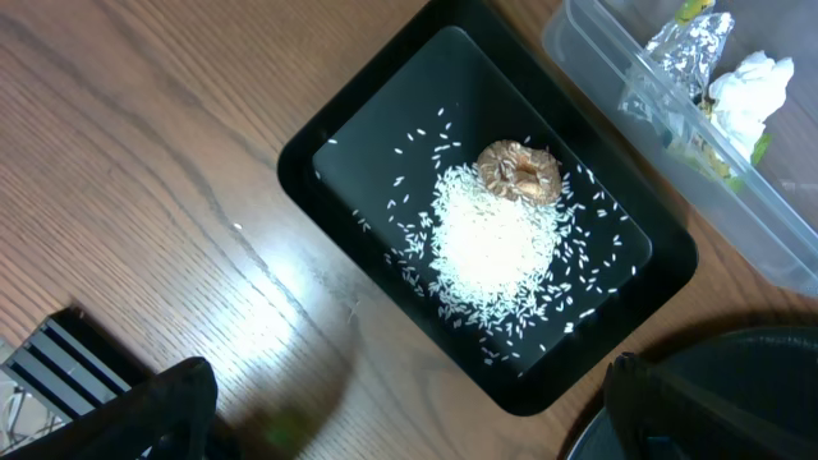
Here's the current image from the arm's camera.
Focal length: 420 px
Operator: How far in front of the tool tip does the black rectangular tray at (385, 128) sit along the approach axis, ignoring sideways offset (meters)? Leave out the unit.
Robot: 0.250
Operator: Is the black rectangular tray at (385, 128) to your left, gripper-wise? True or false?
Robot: True.
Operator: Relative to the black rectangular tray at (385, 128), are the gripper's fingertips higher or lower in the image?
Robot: Lower.
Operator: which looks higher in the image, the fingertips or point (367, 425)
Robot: The fingertips.
